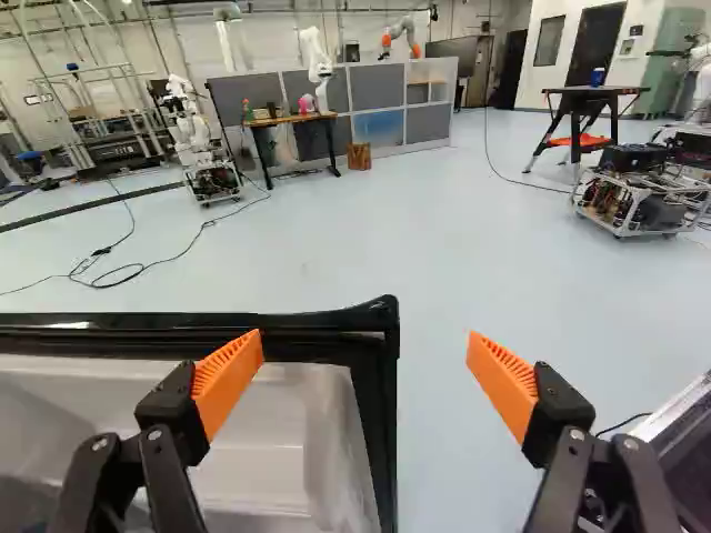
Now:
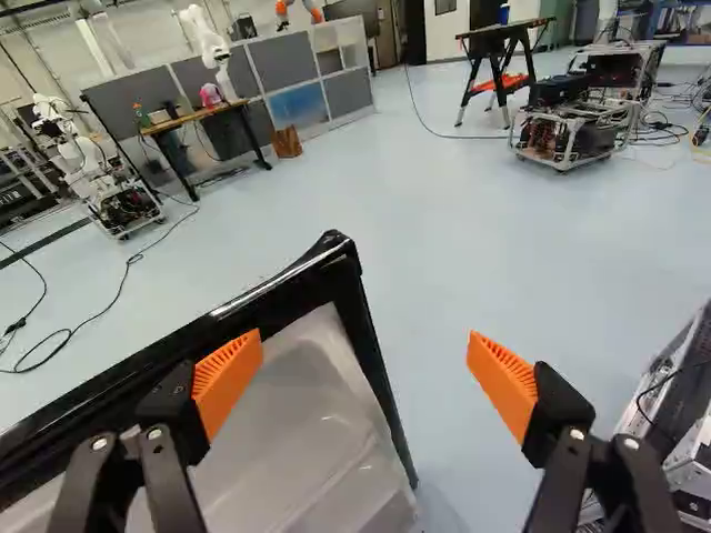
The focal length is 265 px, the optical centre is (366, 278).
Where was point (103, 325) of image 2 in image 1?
[170, 269]
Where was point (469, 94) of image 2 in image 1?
[543, 146]
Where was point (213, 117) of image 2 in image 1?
[304, 123]
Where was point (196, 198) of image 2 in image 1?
[270, 187]
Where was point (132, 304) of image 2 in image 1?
[196, 259]
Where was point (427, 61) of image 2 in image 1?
[514, 108]
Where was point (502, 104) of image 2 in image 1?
[575, 161]
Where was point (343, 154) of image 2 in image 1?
[407, 177]
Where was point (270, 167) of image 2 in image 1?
[339, 174]
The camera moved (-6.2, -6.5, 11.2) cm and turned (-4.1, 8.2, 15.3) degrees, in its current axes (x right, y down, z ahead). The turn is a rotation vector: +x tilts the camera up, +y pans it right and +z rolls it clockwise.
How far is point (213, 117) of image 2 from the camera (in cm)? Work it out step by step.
Match in image 1: (304, 123)
Lens distortion: small
Without the rotation = (304, 123) rotated by (4.1, -8.2, -15.3) degrees = (212, 116)
Shift in x = 212 - 213 = -1 px, too small to triangulate
Depth by eye: about 291.1 cm
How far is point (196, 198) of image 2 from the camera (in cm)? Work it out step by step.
Match in image 1: (270, 187)
Lens distortion: small
Without the rotation = (270, 187) rotated by (4.1, -8.2, -15.3) degrees = (196, 195)
Shift in y = 195 - 198 = -3 px, too small to triangulate
Depth by eye: about 280.3 cm
